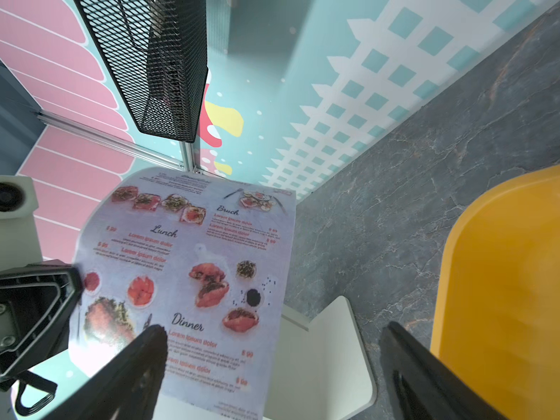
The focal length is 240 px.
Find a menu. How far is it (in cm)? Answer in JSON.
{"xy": [188, 281], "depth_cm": 13.7}
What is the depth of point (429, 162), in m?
0.322
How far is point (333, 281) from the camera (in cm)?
46.5
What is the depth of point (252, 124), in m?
0.601
